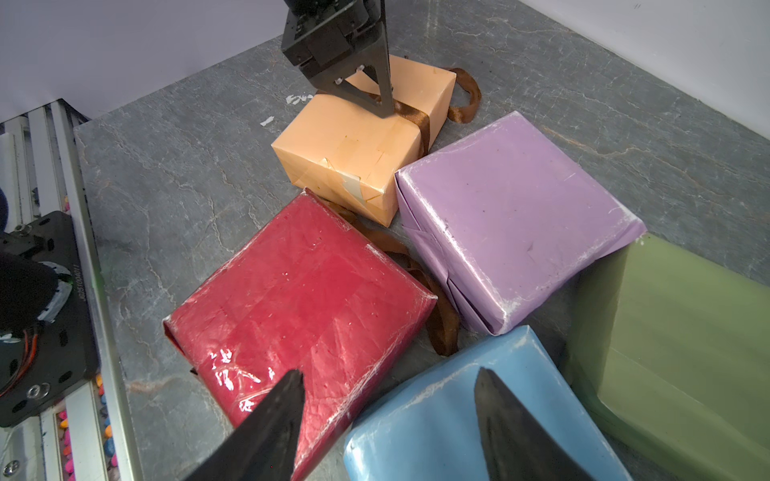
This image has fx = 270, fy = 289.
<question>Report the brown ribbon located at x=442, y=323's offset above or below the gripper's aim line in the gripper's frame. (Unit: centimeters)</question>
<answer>8.4 cm down</answer>
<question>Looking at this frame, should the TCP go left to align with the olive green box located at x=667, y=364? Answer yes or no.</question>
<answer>no</answer>
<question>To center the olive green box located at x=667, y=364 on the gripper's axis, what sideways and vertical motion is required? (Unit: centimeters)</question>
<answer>17.6 cm to the right, 5.8 cm down</answer>
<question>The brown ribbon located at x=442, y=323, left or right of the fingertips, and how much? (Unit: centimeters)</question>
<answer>4.8 cm to the right</answer>
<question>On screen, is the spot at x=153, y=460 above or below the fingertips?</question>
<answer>below</answer>
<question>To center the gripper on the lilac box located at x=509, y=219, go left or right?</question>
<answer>right</answer>
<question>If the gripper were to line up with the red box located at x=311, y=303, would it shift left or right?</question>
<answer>left</answer>
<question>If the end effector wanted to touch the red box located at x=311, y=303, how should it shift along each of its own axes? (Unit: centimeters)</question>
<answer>5.3 cm to the left, 3.4 cm down, 8.2 cm forward</answer>
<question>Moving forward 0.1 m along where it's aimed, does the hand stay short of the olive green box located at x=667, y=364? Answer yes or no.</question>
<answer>no</answer>
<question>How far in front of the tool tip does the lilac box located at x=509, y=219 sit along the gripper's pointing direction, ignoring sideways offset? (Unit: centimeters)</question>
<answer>roughly 12.0 cm</answer>
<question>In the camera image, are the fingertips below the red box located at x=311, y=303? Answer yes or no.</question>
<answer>yes</answer>
